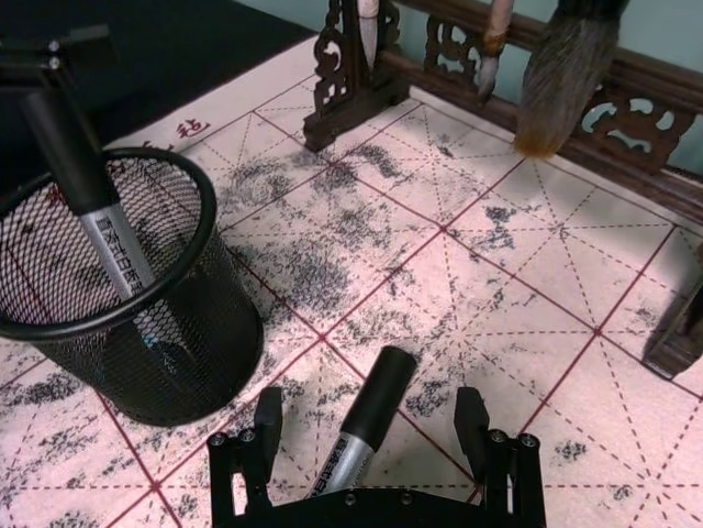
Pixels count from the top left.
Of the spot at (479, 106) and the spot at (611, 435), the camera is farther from the spot at (479, 106).
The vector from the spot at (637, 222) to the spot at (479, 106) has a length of 12.1 cm.
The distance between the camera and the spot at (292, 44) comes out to 41.6 cm.
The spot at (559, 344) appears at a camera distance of 21.6 cm.
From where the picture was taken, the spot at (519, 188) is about 28.3 cm away.
